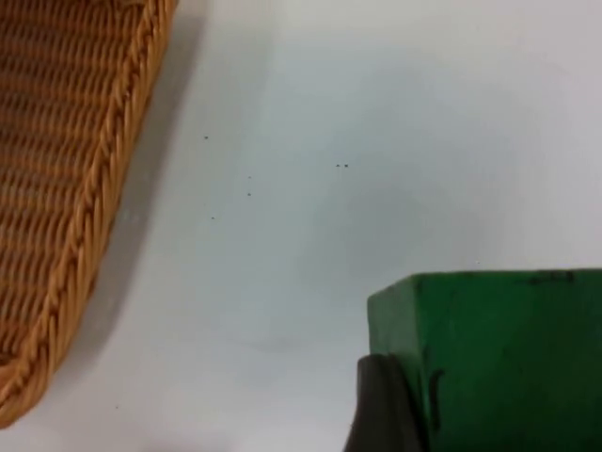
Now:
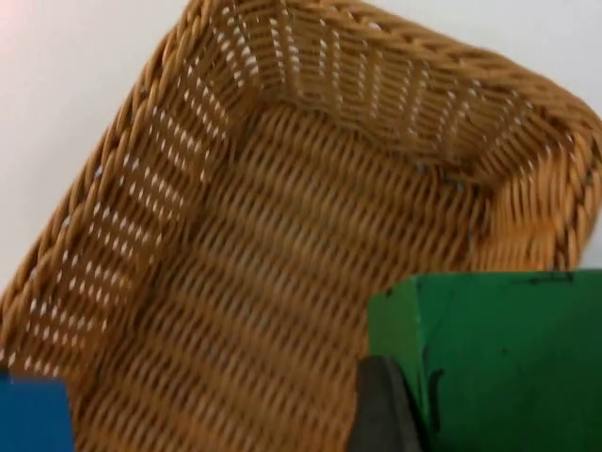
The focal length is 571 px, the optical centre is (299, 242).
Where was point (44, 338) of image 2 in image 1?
out of view
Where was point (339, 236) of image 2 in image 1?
[40, 73]
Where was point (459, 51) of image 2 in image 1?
out of view
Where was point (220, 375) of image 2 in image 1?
out of view
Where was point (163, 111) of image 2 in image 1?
out of view
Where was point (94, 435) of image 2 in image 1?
out of view
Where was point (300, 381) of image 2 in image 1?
[27, 180]
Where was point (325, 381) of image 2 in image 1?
[47, 174]
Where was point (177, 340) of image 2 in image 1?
out of view
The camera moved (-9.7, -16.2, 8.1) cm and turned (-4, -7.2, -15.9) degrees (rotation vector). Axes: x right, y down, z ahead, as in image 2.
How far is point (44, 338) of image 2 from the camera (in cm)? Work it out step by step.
Match in image 1: out of view, so can't triangulate
Estimated depth ≈ 24.9 cm
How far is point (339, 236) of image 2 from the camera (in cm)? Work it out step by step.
Match in image 1: (40, 73)
Lens distortion: small
Without the rotation = (40, 73) rotated by (4, 7.2, 15.9) degrees = (175, -17)
Disparity in y = -17 − 236 = -253 px
Pixels from centre = -17 − 242 = -259 px
Depth = (focal length × move down − pixels from centre × move ahead) ÷ disparity = (571 × (-16.2) − (-259) × 8.1) ÷ (-253) = (-9250.2 − (-2097.9)) ÷ (-253) = -7152.3 ÷ (-253) = 28.3 cm
